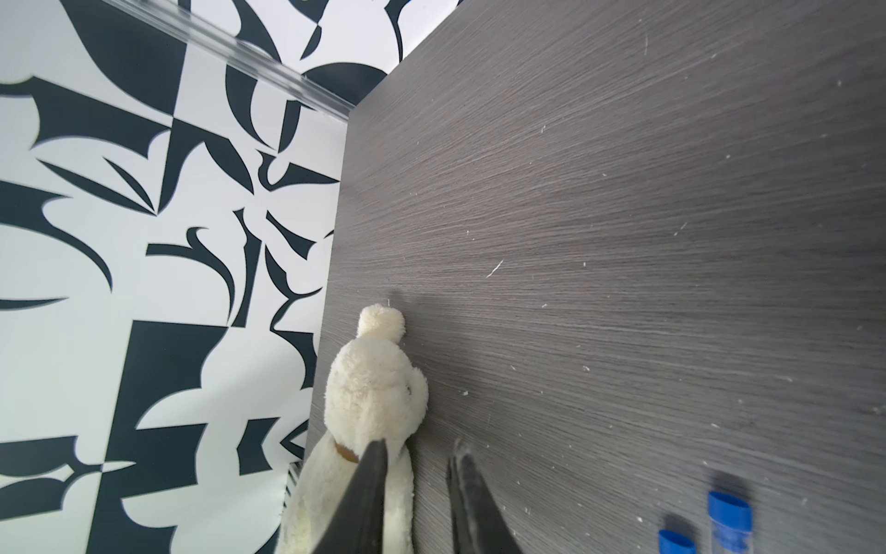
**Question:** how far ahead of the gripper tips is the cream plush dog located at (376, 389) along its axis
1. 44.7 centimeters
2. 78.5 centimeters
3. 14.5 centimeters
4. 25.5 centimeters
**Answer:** 3

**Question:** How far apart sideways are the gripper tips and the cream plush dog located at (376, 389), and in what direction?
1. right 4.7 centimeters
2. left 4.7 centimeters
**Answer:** 2

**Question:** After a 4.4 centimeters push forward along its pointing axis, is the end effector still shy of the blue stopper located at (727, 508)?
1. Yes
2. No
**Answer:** 2

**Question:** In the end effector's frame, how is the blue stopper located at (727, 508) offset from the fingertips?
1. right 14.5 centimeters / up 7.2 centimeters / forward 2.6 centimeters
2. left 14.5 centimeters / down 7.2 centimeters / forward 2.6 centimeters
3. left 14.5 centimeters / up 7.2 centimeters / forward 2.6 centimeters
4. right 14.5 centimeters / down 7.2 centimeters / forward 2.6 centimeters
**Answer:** 4

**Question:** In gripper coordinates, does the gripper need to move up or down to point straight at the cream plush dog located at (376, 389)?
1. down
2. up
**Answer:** 1

